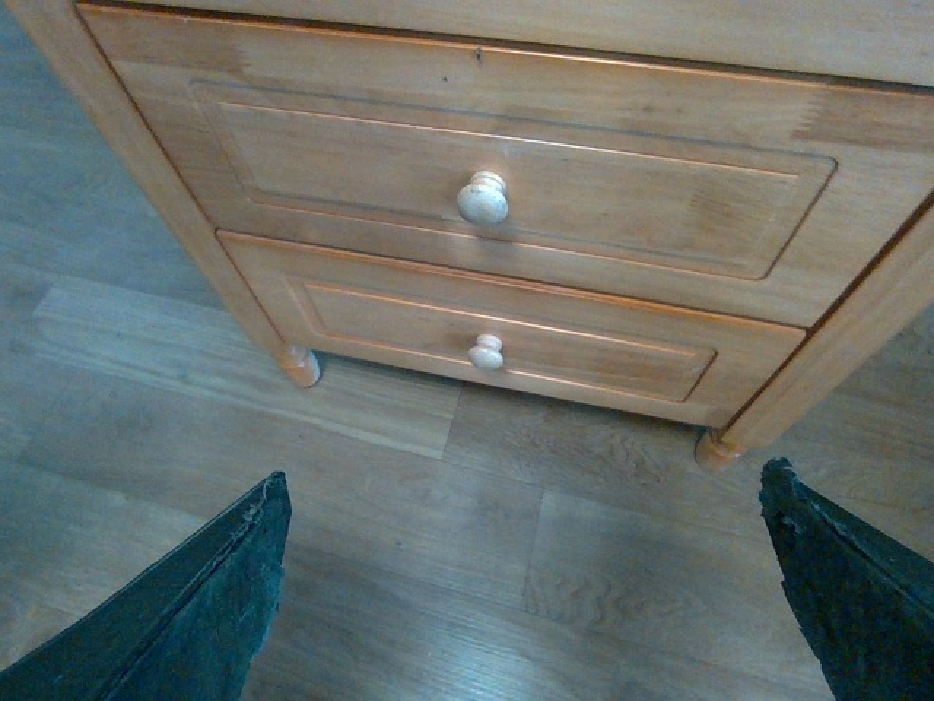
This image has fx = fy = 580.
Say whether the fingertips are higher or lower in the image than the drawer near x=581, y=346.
lower
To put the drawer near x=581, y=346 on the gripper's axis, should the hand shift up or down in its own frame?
down
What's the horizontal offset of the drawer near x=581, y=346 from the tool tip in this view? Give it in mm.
right: 69 millimetres
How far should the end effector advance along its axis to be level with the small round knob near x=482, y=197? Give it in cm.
approx. 19.9 centimetres
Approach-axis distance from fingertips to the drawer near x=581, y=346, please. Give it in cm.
approx. 27.2 centimetres
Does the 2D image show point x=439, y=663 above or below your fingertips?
below
